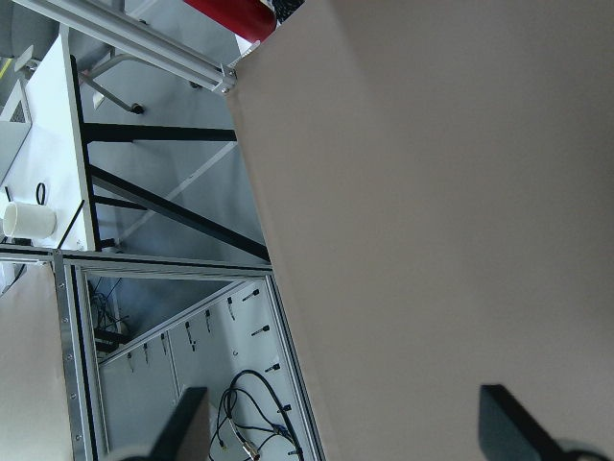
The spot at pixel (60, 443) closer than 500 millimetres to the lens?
No
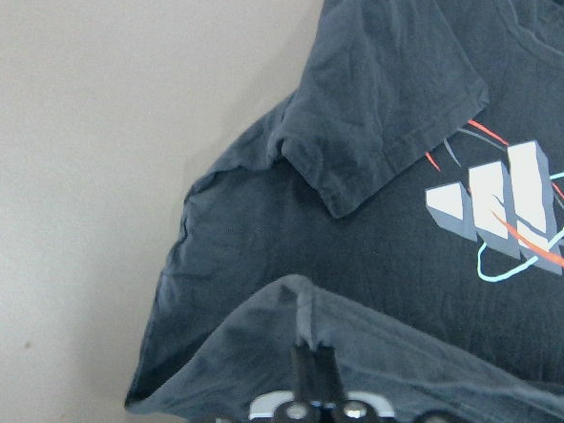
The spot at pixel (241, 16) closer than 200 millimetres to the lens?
No
